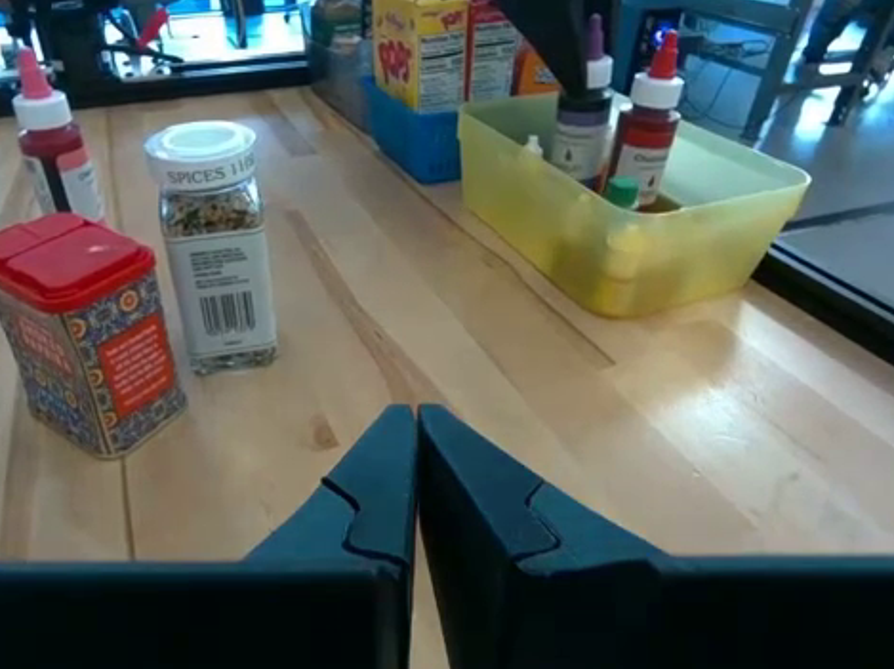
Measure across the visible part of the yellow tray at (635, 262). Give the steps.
Actual size ≈ 18.2 cm
Edges: (463, 179), (767, 246)
Apparent size = √((767 − 463)² + (246 − 179)²) = 311 px
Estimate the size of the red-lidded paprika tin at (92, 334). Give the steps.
Actual size ≈ 9.8 cm
Edges: (41, 218), (140, 442)
Apparent size = √((140 − 41)² + (442 − 218)²) = 245 px
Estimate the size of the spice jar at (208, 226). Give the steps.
Actual size ≈ 11.1 cm
Edges: (197, 122), (225, 368)
Apparent size = √((225 − 197)² + (368 − 122)²) = 248 px
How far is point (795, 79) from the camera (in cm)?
273.2
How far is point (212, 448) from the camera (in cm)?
26.1
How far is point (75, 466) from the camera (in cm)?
25.3
